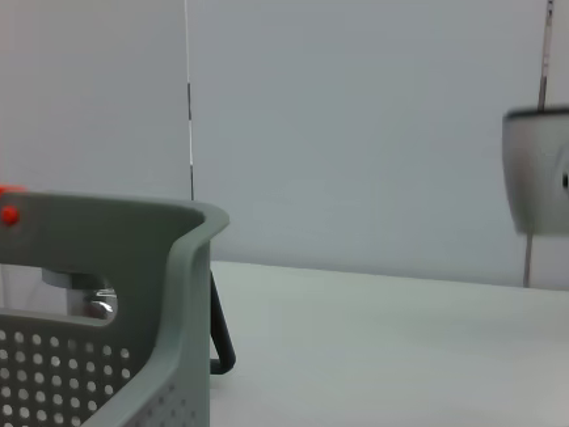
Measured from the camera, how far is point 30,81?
2.063 feet

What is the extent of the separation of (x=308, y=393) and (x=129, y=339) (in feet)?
0.827

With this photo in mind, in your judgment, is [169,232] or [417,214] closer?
[169,232]

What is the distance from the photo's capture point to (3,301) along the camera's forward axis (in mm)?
602

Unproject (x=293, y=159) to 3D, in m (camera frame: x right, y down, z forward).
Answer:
(0.010, -0.062, 0.917)

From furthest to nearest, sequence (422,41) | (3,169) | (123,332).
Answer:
1. (422,41)
2. (3,169)
3. (123,332)

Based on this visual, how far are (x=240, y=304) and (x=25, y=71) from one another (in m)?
0.307

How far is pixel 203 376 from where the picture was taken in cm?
32.4

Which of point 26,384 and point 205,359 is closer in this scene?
point 205,359

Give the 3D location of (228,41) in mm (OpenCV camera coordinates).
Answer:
(-63, -195, 911)

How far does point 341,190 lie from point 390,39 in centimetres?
17.1

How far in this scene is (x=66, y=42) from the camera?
3.169 feet

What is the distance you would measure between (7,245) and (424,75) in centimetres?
57.0

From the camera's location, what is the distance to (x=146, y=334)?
1.203ft

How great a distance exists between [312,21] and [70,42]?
0.985 feet

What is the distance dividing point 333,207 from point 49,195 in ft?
1.860

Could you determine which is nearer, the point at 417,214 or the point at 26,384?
the point at 26,384

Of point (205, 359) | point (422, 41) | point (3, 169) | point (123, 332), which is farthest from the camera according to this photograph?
point (422, 41)

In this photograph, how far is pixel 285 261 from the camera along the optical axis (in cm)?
94.6

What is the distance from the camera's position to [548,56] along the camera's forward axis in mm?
816

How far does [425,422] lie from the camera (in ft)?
1.806

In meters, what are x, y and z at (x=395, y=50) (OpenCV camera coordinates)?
(0.116, -0.172, 0.858)

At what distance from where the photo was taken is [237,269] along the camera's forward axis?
0.919m
